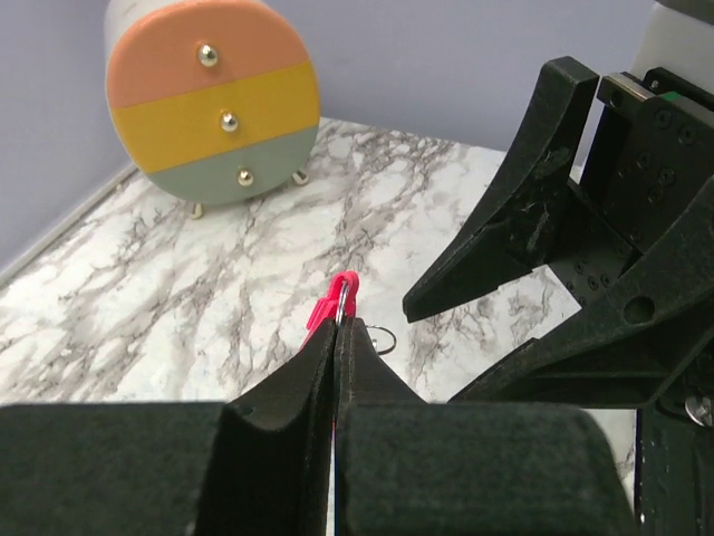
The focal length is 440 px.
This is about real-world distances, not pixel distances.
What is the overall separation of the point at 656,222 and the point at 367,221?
43.6 centimetres

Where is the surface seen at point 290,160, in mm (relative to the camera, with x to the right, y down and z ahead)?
(-92, -149, 572)

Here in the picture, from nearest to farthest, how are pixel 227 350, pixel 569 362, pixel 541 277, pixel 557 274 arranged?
pixel 569 362, pixel 557 274, pixel 227 350, pixel 541 277

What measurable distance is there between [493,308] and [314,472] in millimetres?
441

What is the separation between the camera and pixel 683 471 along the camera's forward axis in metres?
0.361

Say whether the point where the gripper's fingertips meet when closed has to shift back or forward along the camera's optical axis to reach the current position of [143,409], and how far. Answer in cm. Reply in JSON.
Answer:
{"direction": "back", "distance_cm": 11.6}

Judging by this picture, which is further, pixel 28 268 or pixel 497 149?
pixel 497 149

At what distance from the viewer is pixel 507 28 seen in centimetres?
57.8

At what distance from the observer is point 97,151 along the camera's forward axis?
0.645 meters

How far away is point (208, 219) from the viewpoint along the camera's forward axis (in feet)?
1.940

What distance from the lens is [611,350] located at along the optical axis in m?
0.160

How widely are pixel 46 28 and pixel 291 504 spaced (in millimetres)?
700

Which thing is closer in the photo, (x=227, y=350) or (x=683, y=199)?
(x=683, y=199)

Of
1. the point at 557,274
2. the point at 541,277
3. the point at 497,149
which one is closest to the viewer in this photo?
the point at 557,274

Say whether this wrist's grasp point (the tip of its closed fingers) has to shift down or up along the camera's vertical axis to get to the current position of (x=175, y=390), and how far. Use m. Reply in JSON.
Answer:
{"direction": "down", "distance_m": 0.097}

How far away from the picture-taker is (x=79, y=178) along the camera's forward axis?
0.630 m

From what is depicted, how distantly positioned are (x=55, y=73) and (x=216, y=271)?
0.341 meters

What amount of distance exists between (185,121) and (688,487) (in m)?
0.589

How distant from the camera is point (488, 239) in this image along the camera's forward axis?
0.188 meters

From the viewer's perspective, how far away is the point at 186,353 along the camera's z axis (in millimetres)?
459

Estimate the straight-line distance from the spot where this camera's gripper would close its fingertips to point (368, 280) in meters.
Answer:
0.361

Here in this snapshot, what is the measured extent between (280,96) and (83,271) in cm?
32.7

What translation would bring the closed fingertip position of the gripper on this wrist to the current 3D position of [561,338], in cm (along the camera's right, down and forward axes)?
(7.5, 0.3, -0.2)

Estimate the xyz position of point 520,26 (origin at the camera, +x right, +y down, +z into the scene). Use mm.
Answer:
(210, -326, 570)

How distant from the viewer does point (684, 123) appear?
13.0 centimetres

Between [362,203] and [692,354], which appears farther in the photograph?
[362,203]

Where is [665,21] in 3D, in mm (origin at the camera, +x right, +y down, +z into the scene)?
(99, -82, 142)
